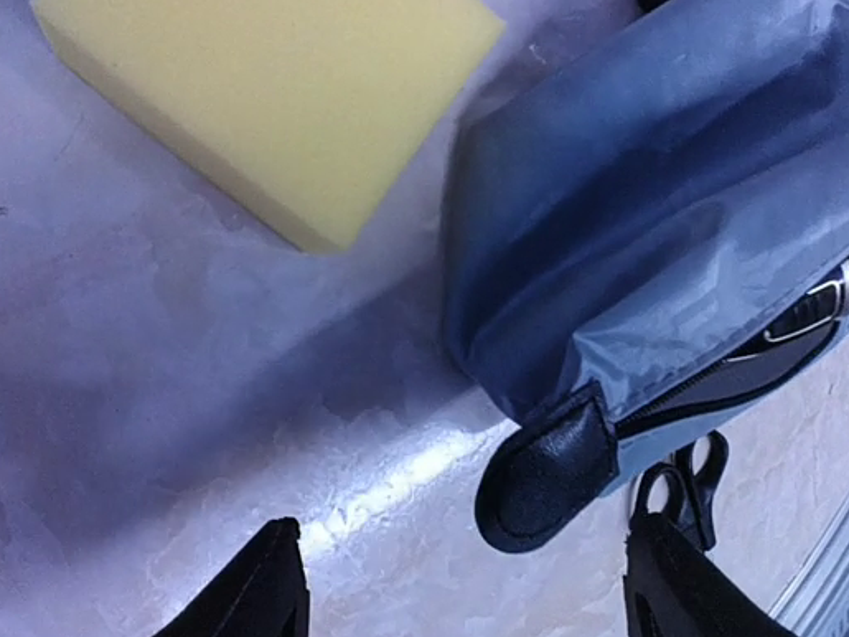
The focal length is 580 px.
Would moving the gripper left in the camera's view bring it closer to the grey pouch?
a. no
b. yes
a
For an observer opposite the camera and looking at it, does the grey pouch appear to the left of the yellow sponge?
a. no
b. yes
b
When the yellow sponge is dragged toward the photo's centre, which side of it leads, right or left?
a. left
b. right
b
Sweeping upward from the bottom border of the picture, would the grey pouch be reached before the yellow sponge?
a. no
b. yes
b
